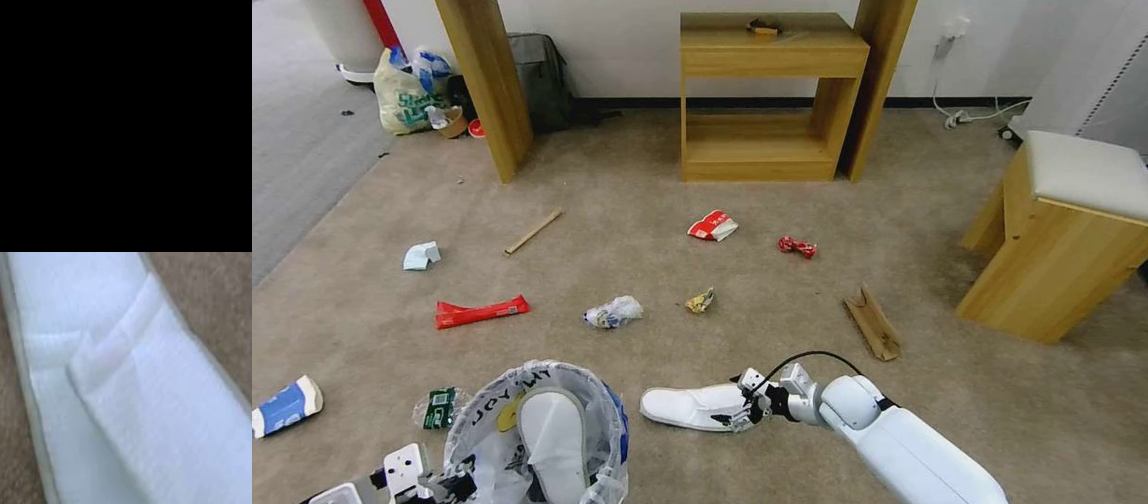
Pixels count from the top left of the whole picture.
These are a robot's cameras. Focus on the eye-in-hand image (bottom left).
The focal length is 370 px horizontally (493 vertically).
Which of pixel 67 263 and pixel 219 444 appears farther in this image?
pixel 67 263

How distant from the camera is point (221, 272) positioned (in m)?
0.232

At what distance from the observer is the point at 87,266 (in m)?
0.202

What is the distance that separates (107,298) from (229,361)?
0.238ft

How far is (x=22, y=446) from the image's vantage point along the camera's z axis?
0.186 m

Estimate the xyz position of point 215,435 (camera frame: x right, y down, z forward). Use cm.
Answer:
(4.0, 1.9, 17.0)

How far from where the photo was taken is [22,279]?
0.199 metres

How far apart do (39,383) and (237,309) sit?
119 mm

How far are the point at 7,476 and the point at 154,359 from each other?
0.279 feet

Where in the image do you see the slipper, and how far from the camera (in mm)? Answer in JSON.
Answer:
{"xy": [128, 452], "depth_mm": 163}

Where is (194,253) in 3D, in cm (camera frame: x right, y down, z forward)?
(4.1, -5.7, 23.5)

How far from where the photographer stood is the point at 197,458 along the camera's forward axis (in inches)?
6.51

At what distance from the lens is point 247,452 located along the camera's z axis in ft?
0.550

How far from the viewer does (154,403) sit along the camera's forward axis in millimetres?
174

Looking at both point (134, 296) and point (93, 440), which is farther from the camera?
point (134, 296)

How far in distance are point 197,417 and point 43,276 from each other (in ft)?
0.317

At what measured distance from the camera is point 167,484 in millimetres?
160
